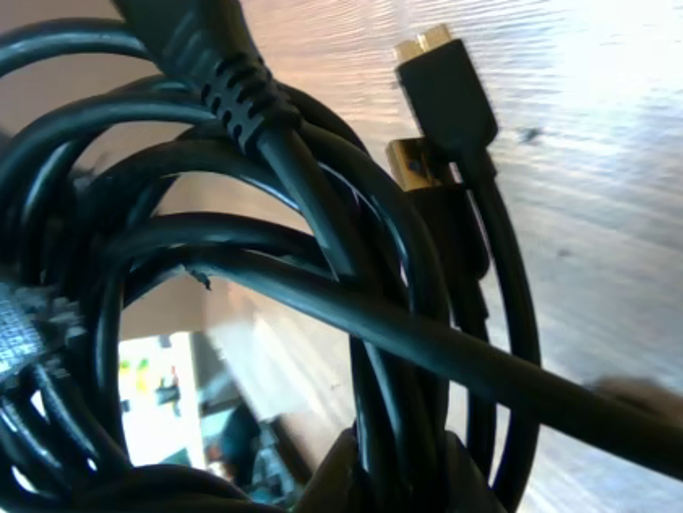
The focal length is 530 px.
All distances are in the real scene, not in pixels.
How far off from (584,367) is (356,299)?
0.163 meters

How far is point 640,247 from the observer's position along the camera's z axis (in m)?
0.170

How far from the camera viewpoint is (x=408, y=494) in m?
0.077

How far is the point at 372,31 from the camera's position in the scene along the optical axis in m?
0.309

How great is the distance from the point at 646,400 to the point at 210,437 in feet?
8.135

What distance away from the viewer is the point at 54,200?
0.113 m

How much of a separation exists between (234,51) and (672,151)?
142 millimetres

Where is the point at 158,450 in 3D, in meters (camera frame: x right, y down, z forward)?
(-0.800, 0.858, 2.418)

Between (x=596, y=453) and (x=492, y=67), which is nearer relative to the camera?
(x=596, y=453)

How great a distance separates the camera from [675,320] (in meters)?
0.162

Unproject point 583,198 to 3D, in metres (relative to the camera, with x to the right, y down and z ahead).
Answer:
(0.091, -0.022, 0.189)

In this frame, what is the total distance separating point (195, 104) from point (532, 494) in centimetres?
23.5

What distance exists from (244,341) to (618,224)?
0.619 m

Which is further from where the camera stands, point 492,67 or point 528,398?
point 492,67

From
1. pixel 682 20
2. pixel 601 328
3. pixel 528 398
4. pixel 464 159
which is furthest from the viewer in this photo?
pixel 601 328

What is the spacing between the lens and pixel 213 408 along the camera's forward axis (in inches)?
96.37

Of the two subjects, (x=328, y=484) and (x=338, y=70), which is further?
(x=338, y=70)

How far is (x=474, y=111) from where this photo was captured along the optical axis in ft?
0.329

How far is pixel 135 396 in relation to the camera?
2.328 meters

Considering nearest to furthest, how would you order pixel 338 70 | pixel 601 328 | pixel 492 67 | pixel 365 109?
pixel 601 328 < pixel 492 67 < pixel 365 109 < pixel 338 70

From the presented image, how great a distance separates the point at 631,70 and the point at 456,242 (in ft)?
0.370

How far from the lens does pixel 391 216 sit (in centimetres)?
8.2

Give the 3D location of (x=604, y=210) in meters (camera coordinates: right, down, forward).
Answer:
(0.096, -0.017, 0.181)
